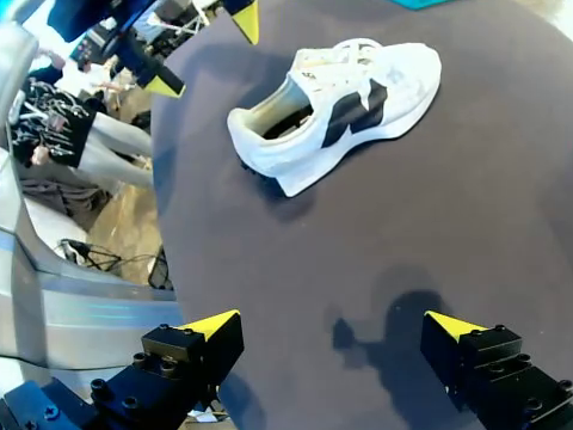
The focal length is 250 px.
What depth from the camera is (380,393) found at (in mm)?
210

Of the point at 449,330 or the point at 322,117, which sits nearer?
the point at 449,330

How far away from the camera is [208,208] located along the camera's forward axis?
384 mm

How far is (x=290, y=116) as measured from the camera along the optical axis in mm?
297

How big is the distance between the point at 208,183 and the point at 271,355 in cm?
27.6

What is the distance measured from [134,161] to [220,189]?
1908 millimetres

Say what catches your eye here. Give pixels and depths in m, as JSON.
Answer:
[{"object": "shoe", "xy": [342, 109], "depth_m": 0.235}]

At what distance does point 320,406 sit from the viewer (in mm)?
233

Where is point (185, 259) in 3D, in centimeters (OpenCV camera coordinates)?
(-16.5, 6.9, 37.9)

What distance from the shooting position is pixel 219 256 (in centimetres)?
34.9

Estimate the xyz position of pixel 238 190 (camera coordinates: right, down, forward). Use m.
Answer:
(-0.072, -0.036, 0.366)

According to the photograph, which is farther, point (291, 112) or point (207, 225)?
point (207, 225)

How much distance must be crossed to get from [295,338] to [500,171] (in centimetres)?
31.8

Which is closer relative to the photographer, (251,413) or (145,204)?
(251,413)

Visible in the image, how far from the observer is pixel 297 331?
27.1cm

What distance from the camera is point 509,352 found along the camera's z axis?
50 mm

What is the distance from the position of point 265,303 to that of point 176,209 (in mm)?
243

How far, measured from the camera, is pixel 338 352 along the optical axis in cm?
24.4
